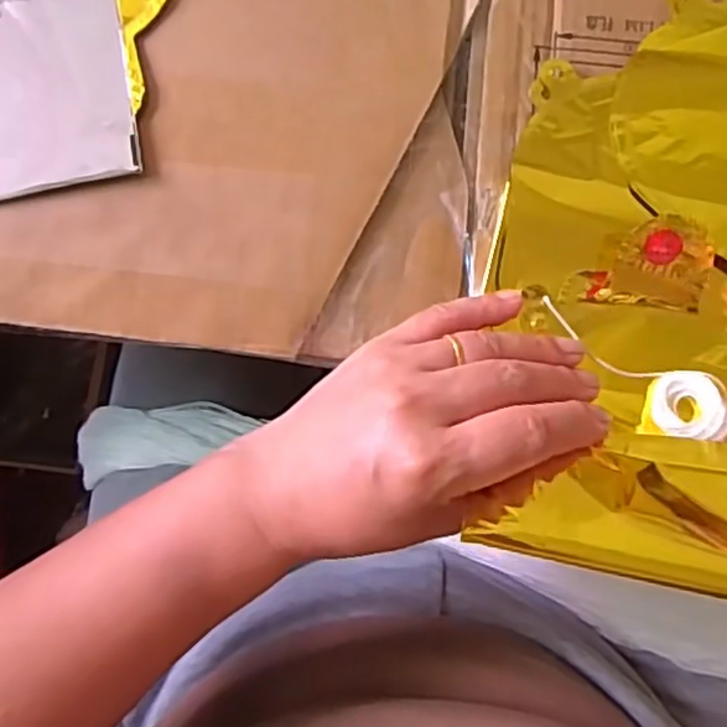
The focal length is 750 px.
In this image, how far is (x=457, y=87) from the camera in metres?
0.330

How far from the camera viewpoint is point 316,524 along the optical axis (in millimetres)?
285

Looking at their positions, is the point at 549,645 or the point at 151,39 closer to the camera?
the point at 151,39

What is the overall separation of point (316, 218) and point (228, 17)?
10.3cm

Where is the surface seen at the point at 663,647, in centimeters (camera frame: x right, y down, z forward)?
(15.1, 13.8, 41.3)

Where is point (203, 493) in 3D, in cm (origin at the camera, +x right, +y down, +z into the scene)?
(-6.0, 4.5, 29.5)

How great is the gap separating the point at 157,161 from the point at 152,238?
35 millimetres

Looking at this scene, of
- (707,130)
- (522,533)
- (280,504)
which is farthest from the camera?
(707,130)

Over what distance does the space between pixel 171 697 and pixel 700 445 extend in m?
0.282

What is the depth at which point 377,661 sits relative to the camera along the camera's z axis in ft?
1.201

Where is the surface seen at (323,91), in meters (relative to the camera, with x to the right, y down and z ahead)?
(-0.018, -0.124, 0.323)

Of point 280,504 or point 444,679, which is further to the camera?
point 444,679

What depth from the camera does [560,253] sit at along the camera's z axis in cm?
32.3

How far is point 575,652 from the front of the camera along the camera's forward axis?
396mm

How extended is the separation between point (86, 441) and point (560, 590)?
1.147ft

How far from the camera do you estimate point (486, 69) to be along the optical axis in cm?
32.8

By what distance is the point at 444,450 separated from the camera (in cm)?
26.0

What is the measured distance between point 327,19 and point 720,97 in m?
0.178

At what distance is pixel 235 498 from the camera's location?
29.1 centimetres

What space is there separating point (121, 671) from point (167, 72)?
24.2cm

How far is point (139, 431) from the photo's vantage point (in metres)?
0.527

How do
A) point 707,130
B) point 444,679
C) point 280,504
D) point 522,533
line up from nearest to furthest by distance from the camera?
point 522,533
point 280,504
point 707,130
point 444,679

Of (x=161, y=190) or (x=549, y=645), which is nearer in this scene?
(x=161, y=190)
